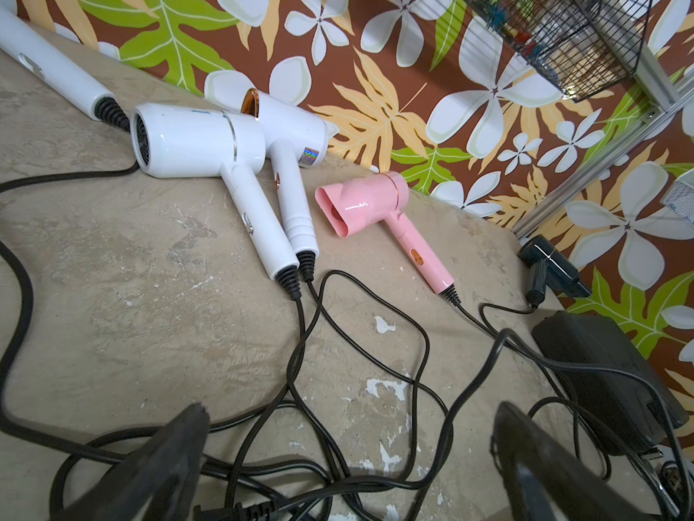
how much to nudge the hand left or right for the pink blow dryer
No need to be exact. right: 10 mm
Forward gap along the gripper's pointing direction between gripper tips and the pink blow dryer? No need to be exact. 309 mm
